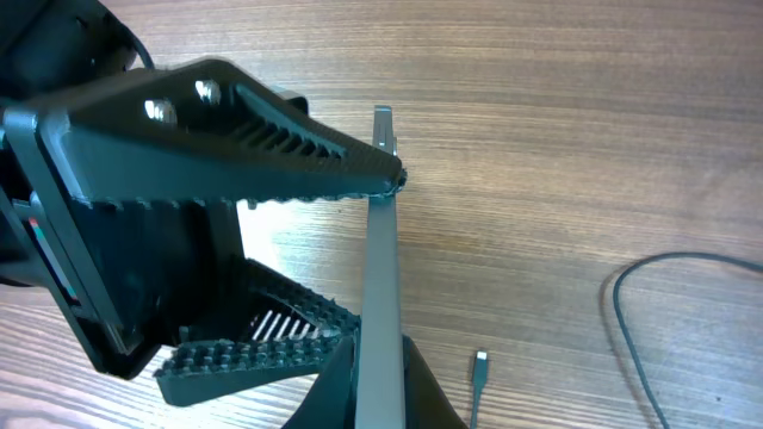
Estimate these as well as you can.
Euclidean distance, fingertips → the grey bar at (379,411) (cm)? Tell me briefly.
About 2.8 centimetres straight-line.
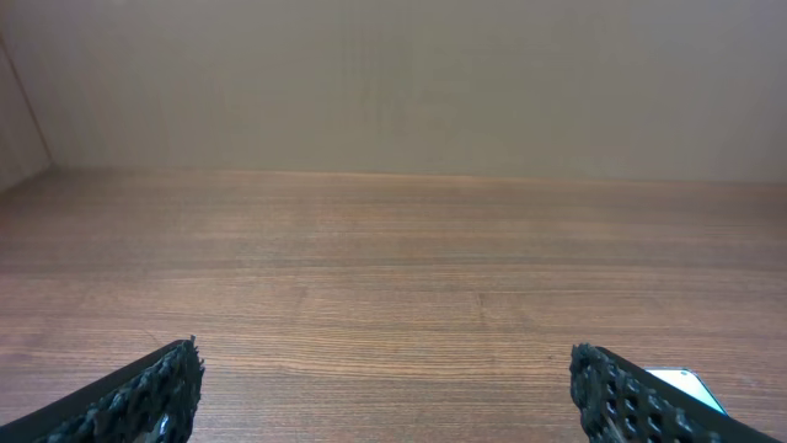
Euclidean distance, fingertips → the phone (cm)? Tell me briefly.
About 30.8 centimetres straight-line.
